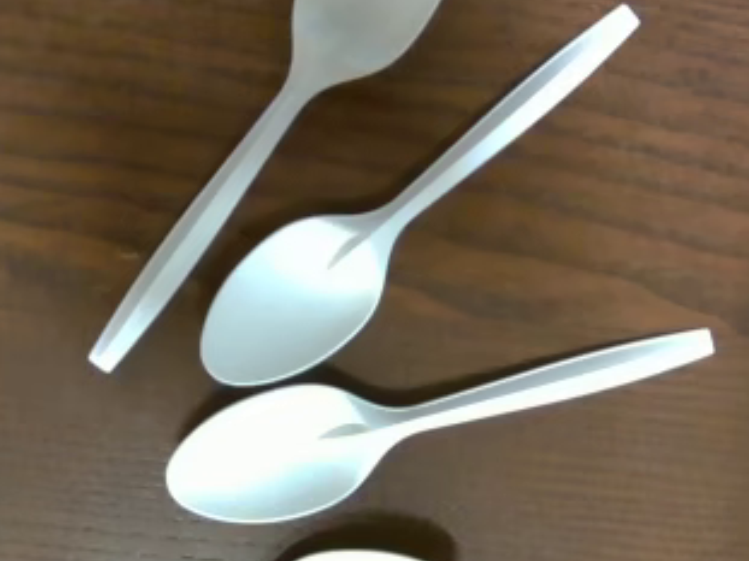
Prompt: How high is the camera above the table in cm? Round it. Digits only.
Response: 23

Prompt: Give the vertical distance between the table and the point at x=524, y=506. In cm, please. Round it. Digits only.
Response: 0

